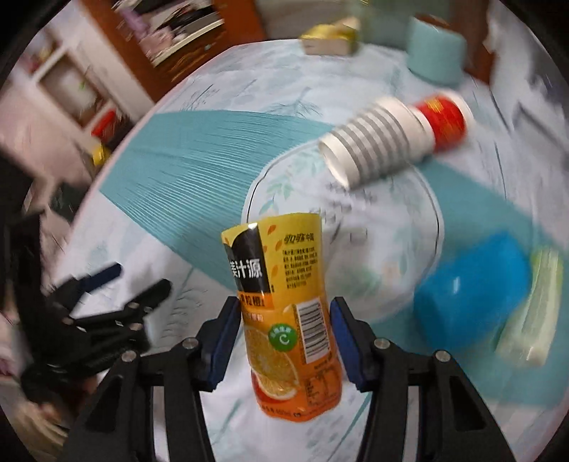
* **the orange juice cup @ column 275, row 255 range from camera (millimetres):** 101
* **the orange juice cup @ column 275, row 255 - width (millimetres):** 45
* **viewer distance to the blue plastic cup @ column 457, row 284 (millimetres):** 109
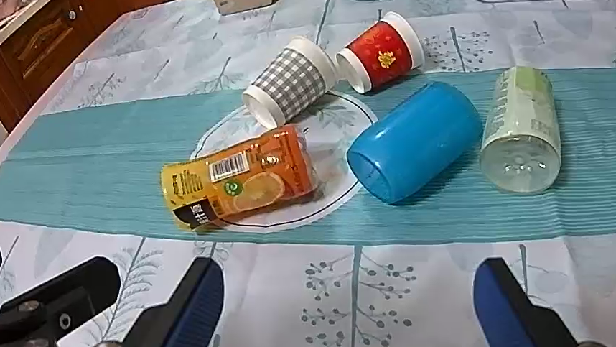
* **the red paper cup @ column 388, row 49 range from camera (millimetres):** 465
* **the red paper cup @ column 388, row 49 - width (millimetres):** 61
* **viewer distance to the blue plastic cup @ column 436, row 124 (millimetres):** 355
